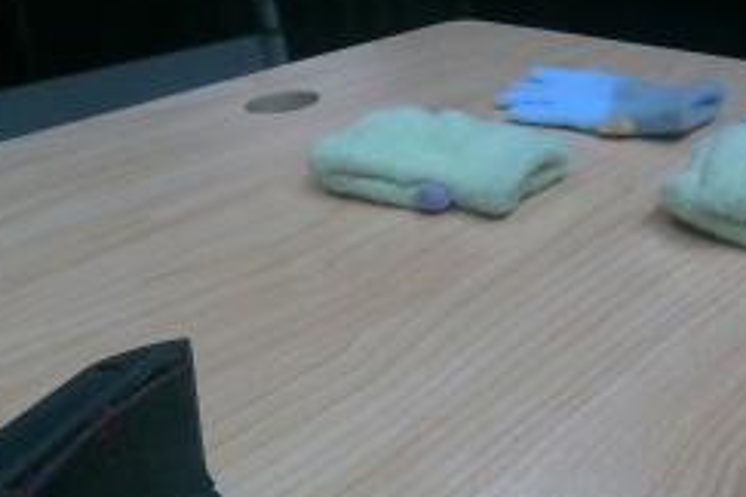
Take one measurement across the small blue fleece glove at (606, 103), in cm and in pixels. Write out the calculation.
Real size ≈ 12.7 cm
Edges: (502, 93), (716, 115)
Apparent size = sqrt((716 - 502)^2 + (115 - 93)^2) = 215 px
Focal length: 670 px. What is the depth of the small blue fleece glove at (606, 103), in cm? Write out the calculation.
Depth = focal length * real size / apparent size = 670 * 12.7 / 215 = 39.6 cm
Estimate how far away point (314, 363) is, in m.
0.21
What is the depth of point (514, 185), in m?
0.28
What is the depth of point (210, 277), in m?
0.26
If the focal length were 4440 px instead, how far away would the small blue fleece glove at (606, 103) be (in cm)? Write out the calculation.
Depth = focal length * real size / apparent size = 4440 * 12.7 / 215 = 262.3 cm
